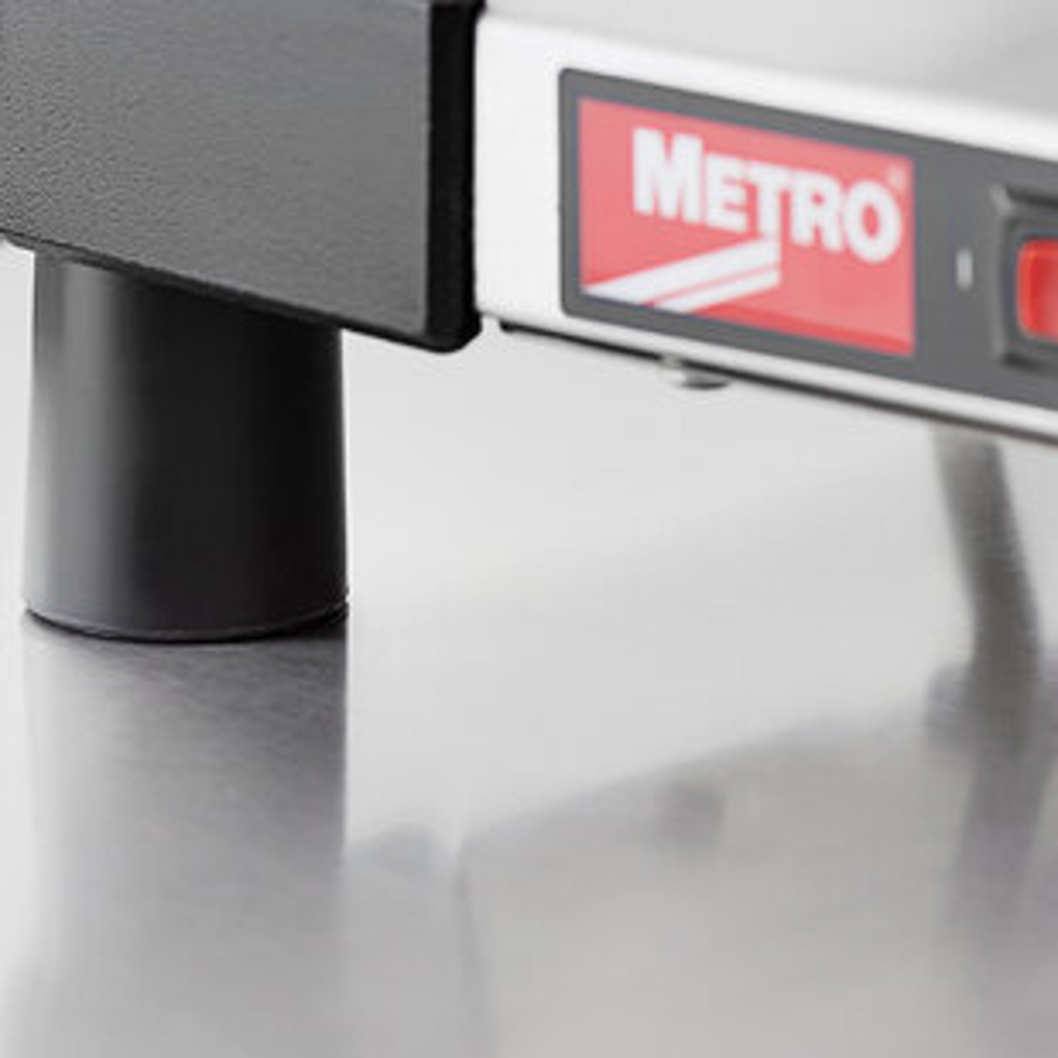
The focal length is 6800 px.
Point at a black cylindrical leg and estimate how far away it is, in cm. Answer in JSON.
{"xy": [179, 463], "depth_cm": 86.3}
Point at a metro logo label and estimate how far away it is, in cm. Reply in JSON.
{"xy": [744, 227], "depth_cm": 77.1}
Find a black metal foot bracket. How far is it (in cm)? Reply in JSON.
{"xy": [227, 186], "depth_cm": 80.7}
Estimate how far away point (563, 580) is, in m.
0.908
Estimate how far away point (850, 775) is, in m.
0.852
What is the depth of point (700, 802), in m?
0.844
